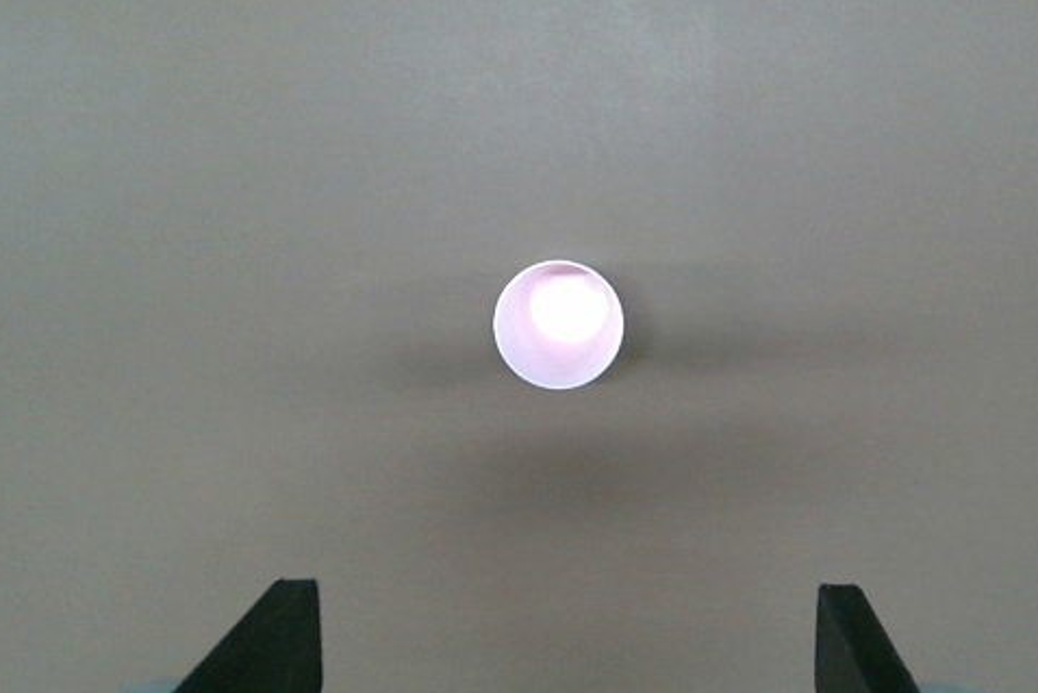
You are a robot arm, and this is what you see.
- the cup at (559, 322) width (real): 79 millimeters
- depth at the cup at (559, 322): 534 millimeters
